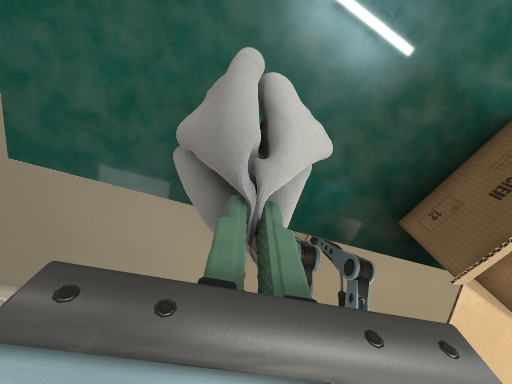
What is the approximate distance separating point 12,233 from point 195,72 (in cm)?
166.8

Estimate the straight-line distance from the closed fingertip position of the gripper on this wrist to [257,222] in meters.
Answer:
0.018

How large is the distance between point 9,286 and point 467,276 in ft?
7.284

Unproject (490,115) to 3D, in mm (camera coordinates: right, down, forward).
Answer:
(393, -128, 408)

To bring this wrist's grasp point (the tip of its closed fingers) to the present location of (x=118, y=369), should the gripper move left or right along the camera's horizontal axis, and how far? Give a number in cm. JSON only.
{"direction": "left", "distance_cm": 2.1}

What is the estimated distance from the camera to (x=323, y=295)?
1.603 meters

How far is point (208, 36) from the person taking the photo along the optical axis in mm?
355

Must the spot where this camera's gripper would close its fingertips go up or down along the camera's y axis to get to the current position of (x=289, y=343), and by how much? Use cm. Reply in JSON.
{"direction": "down", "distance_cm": 2.1}

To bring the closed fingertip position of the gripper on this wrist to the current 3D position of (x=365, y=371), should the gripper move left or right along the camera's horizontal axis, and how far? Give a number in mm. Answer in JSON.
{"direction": "right", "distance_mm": 26}

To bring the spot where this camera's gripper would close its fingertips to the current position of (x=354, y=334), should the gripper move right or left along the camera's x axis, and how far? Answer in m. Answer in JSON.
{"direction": "right", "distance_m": 0.027}

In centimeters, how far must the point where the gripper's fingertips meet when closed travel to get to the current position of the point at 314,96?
30.7

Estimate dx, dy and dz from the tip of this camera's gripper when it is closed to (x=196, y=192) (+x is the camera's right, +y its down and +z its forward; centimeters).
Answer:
(-4.7, -1.2, 5.2)

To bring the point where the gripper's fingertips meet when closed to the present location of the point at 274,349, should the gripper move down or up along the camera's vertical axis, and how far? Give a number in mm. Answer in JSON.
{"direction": "down", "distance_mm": 21}

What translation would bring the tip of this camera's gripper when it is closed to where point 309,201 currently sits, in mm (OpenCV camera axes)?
(106, 6, 318)

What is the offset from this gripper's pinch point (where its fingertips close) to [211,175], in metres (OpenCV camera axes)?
(-0.038, -0.027, 0.073)

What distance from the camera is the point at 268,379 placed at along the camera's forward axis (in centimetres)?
4.6

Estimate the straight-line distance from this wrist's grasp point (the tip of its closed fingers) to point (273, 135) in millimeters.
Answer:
51

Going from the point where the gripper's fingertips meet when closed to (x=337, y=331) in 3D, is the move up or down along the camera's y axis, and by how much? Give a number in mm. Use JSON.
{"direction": "down", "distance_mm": 22}

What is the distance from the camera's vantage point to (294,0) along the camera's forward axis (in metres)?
0.339

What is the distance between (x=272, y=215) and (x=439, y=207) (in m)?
0.438
